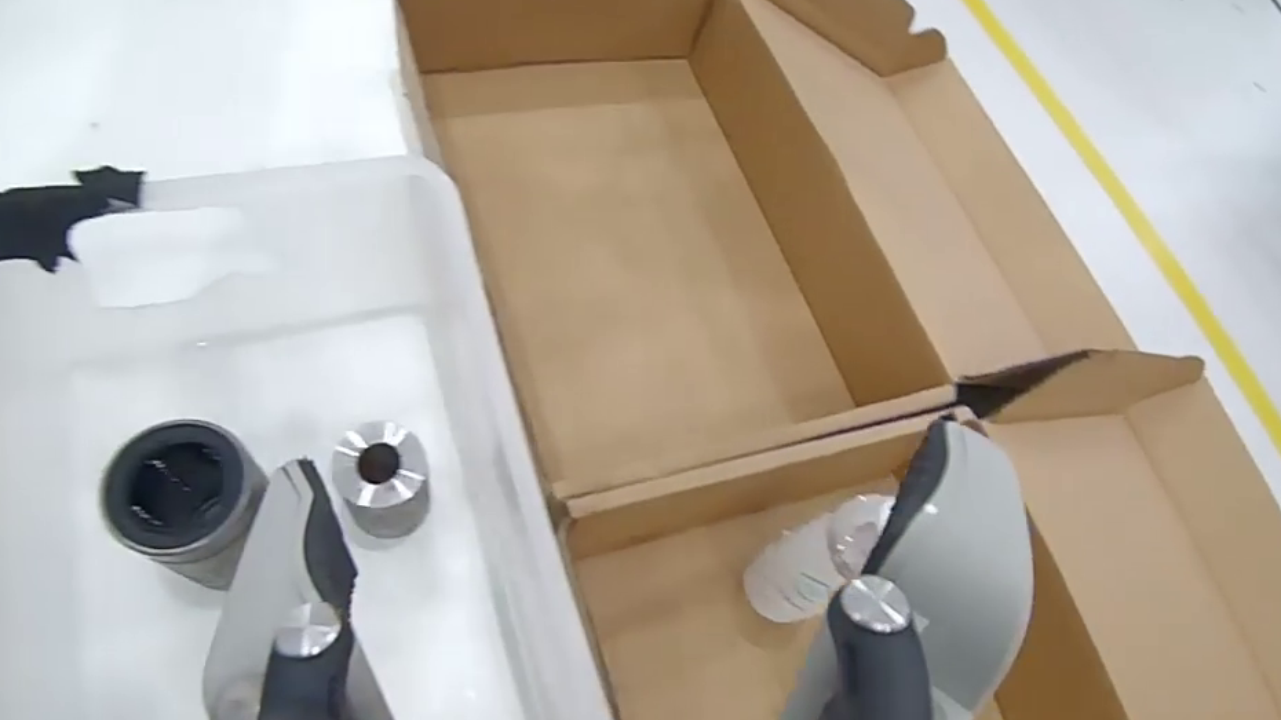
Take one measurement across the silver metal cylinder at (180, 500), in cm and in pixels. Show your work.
Actual size ~ 5.1 cm
Opposite edges: (152, 558), (218, 426)
Size in the image = sqrt((218 - 152)**2 + (558 - 426)**2) = 148 px
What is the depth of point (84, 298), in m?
0.273
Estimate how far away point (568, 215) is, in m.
0.398
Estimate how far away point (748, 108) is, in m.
0.422
